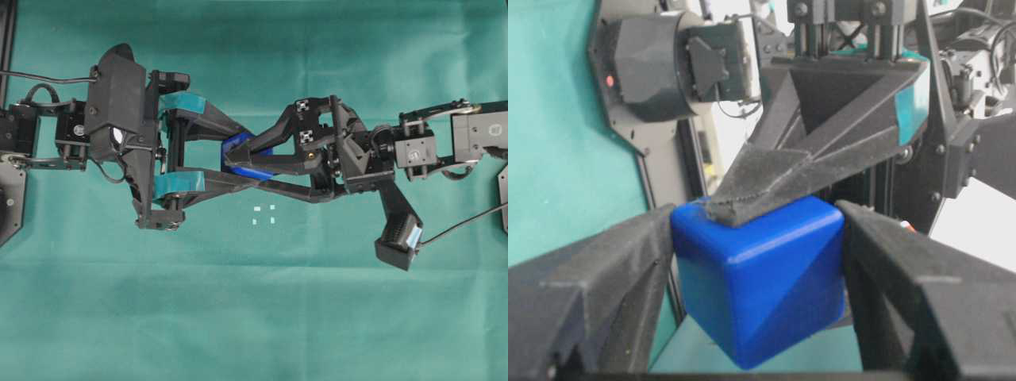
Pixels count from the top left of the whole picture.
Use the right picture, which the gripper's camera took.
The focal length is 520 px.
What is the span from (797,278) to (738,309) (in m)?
0.02

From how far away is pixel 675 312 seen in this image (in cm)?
72.3

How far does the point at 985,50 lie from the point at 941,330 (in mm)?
328

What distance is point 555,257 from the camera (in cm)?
10.3

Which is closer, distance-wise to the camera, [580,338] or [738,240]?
[580,338]

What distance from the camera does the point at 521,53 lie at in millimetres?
443

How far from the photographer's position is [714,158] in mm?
944

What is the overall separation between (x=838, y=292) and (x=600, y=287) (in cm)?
8.0

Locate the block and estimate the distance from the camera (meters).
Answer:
(763,278), 0.140 meters

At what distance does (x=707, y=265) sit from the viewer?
0.14m

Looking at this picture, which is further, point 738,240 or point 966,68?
point 966,68

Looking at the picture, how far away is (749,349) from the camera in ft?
0.47

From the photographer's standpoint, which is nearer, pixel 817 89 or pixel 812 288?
pixel 812 288

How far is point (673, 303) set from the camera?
28.14 inches

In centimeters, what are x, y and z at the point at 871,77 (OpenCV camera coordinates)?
(4.1, -4.3, 18.7)

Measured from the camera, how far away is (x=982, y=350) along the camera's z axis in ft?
0.26

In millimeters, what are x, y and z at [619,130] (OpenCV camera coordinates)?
(-151, -73, 559)

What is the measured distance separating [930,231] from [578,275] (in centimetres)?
18.0
